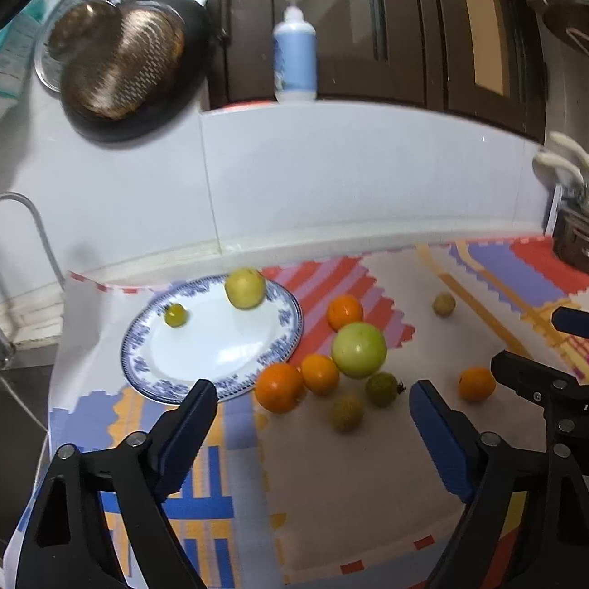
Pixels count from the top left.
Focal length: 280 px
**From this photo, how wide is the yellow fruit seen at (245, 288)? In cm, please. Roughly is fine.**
It measures about 5 centimeters.

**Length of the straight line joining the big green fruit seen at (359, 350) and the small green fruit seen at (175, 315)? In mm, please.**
218 millimeters

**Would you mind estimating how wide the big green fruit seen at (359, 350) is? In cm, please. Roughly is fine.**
Maybe 5 centimeters.

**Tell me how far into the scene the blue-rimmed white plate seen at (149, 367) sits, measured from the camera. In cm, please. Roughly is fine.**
25 centimeters or so.

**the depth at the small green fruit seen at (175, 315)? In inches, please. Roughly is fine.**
12 inches, roughly.

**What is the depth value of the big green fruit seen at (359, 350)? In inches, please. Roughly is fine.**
I'd say 9 inches.

